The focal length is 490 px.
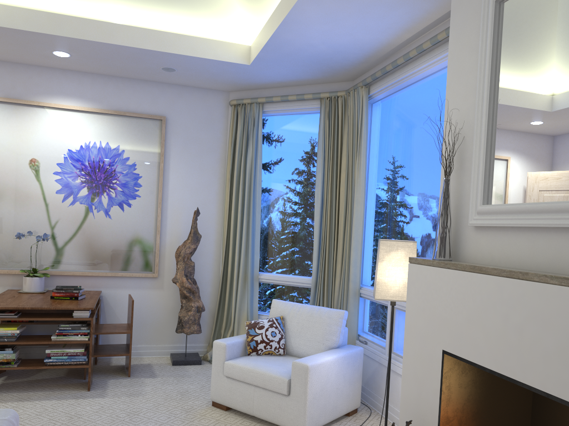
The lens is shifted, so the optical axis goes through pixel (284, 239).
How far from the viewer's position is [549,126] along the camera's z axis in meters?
1.62

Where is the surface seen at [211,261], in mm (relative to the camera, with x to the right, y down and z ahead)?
(-690, 209, 4643)

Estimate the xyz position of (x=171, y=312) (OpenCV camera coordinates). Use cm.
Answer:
(-104, 67, 455)

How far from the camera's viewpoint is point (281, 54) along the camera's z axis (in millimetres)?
3566

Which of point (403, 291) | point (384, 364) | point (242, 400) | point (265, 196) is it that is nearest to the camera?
point (403, 291)

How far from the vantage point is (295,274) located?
4406mm

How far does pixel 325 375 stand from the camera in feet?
9.82

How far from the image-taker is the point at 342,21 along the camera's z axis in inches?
116

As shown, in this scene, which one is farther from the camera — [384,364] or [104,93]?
[104,93]

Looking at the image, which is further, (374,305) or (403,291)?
(374,305)

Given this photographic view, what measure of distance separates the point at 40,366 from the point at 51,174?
1668 millimetres

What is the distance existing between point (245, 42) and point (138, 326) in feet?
8.64

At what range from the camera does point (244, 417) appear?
3.17 metres

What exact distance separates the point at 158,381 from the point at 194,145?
83.5 inches

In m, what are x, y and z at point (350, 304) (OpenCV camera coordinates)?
(0.51, 0.50, 3.81)

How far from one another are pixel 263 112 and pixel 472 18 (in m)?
2.65

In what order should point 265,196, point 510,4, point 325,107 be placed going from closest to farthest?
point 510,4
point 325,107
point 265,196

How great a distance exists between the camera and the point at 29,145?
4.15 metres

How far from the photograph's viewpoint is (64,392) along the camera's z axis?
346 cm

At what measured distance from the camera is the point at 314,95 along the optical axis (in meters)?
4.17

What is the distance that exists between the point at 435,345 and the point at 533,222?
0.66 metres

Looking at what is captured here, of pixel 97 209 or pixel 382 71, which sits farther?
pixel 97 209

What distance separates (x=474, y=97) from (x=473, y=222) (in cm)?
52
